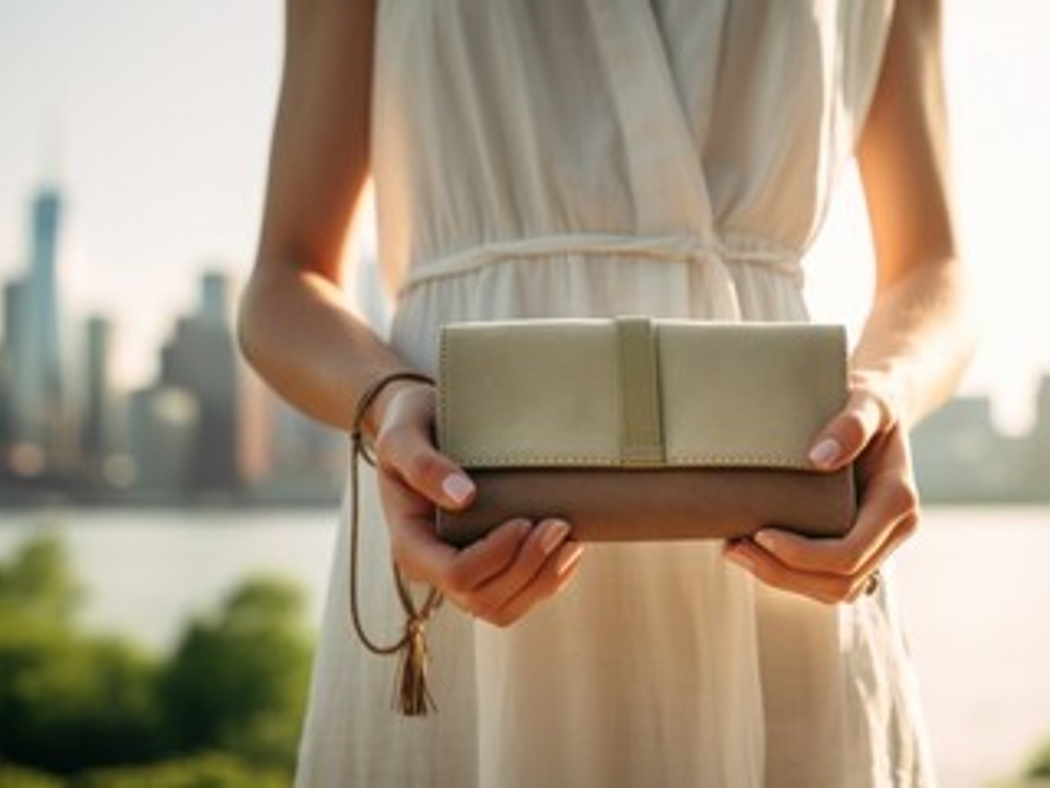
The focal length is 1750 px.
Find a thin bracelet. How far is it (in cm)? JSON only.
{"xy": [415, 612], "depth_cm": 104.1}
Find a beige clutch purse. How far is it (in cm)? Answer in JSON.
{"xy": [644, 428], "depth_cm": 101.3}
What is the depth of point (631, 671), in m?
1.083
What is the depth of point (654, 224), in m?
1.122
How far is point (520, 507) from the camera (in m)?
0.985
